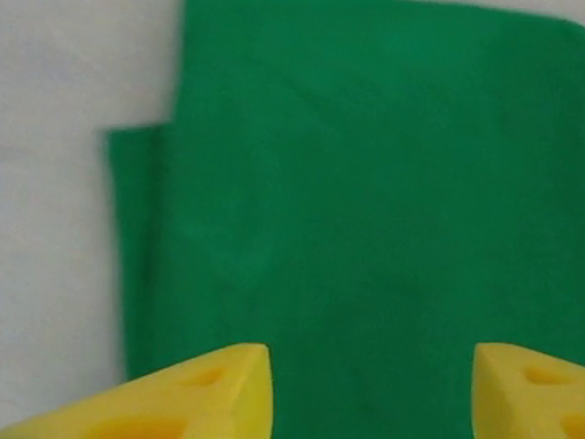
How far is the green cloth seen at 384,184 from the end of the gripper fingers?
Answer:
The gap between the jaw tips and the green cloth seen at 384,184 is about 0.13 metres.
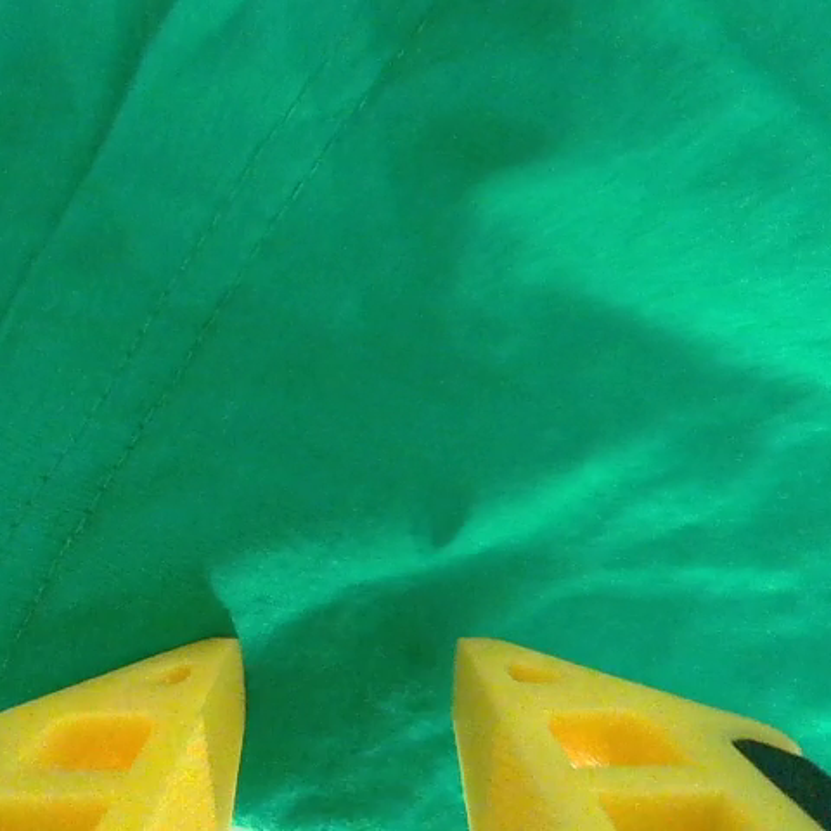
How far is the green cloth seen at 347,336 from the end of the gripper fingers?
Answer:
The gap between the jaw tips and the green cloth seen at 347,336 is about 0.05 metres.
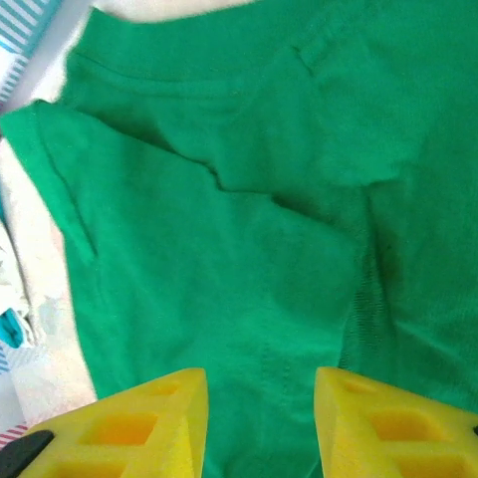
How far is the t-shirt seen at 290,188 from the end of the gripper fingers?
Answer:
The gap between the jaw tips and the t-shirt seen at 290,188 is about 0.06 metres.
